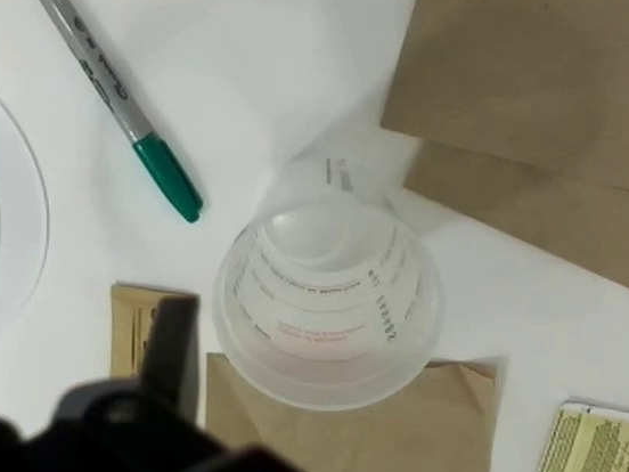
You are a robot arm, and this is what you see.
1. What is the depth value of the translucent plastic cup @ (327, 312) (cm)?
40.5 cm
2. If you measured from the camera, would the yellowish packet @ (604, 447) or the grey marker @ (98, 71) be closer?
the grey marker
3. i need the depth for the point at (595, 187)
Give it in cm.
42.7 cm
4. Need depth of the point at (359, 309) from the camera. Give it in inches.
16.1 in
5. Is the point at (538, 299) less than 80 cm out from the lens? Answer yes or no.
yes
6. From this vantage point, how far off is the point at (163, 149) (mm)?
412 mm
